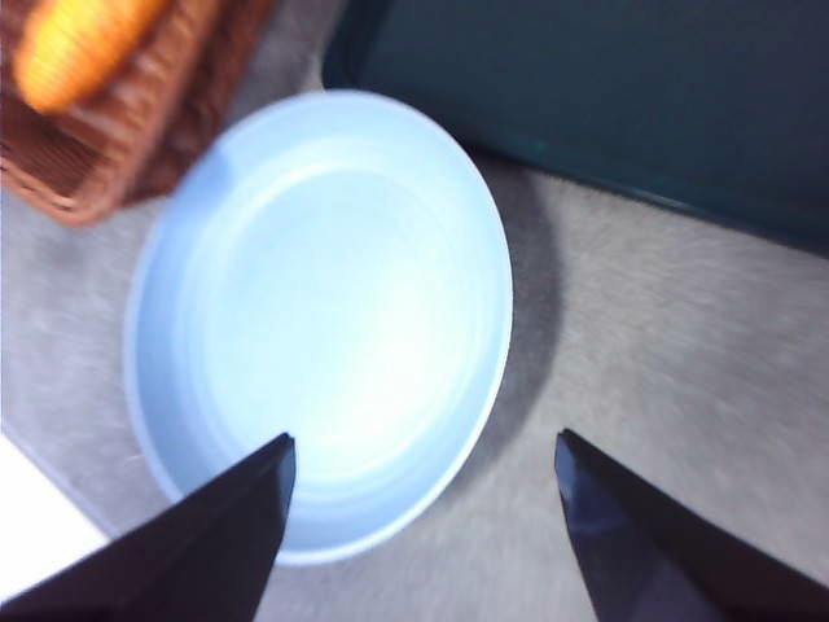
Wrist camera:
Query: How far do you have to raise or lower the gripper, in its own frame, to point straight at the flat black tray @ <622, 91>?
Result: 6.9 cm up
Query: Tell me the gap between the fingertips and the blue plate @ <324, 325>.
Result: 15.8 cm
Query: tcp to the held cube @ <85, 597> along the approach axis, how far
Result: I can't answer that: there isn't a held cube in the photo.
